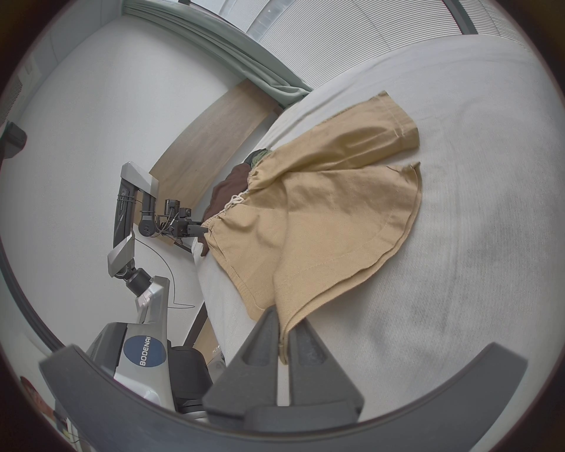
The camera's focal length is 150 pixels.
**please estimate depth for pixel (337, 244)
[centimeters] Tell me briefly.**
In camera coordinates, pixel (337, 244) has a depth of 14.6 centimeters.

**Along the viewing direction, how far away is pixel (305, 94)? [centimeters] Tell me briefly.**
Pixel (305, 94) is at a depth of 96.9 centimeters.

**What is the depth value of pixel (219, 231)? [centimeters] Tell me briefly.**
The estimated depth of pixel (219, 231) from the camera is 38.7 centimeters.

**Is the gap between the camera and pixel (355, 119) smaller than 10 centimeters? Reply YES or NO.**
NO

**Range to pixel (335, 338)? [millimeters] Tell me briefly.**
Pixel (335, 338) has a depth from the camera of 114 millimeters.

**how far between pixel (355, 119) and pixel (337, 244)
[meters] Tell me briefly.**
Between pixel (355, 119) and pixel (337, 244), the distance is 0.232 meters.

